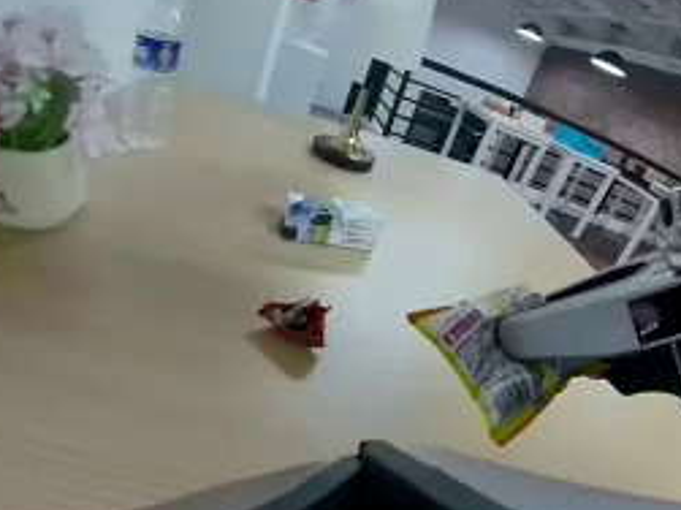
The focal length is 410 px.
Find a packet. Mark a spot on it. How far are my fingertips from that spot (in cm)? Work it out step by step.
Where the fingertips would meet: pixel (385, 419), depth ~ 11.0 cm
Packet: pixel (487, 356), depth ~ 21.0 cm
Forward = object depth - fingertip depth = 21.0 - 11.0 = 10.0 cm
Right of the fingertips ~ 6.2 cm
Down from the fingertips ~ 1.4 cm
Distance = sqrt(forward**2 + right**2 + down**2) = sqrt(10.0**2 + 6.2**2 + 1.4**2) = 11.8 cm
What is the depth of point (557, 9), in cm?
499.8
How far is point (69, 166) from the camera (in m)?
0.337
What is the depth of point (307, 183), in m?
0.642
